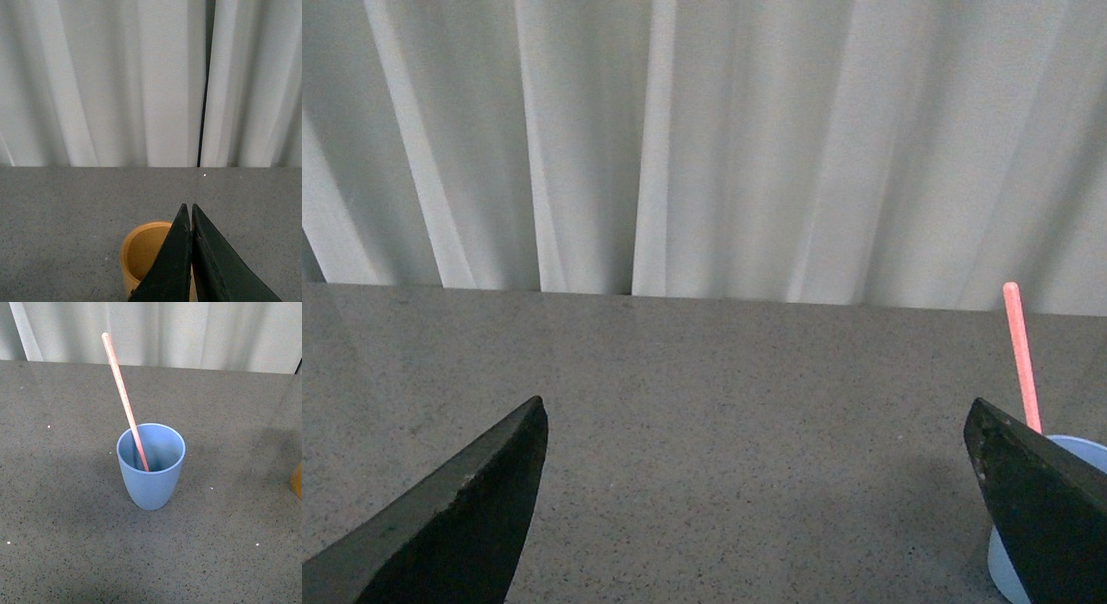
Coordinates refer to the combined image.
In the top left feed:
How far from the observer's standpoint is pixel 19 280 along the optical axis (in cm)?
37.2

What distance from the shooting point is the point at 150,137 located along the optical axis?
1.871 ft

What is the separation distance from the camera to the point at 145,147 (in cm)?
61.7

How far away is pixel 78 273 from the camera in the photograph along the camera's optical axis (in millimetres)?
375

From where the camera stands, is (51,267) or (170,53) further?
(170,53)

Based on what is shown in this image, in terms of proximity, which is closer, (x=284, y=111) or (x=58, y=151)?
(x=284, y=111)

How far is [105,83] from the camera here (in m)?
0.51

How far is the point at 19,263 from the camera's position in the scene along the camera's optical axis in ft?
1.30

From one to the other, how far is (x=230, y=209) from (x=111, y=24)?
414 mm

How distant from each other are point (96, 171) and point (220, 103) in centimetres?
32.1

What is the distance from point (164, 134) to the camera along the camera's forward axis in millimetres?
558

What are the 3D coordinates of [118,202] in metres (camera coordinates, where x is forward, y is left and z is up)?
(0.504, 0.063, -0.103)

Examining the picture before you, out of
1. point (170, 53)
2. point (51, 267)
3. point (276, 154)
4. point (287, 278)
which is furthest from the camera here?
point (276, 154)

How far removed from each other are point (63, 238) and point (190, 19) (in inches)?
17.07

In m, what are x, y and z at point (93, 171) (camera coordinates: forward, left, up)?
(0.597, 0.134, -0.048)

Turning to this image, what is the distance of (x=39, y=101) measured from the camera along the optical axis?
22.54 inches

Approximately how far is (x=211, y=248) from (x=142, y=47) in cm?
45.0
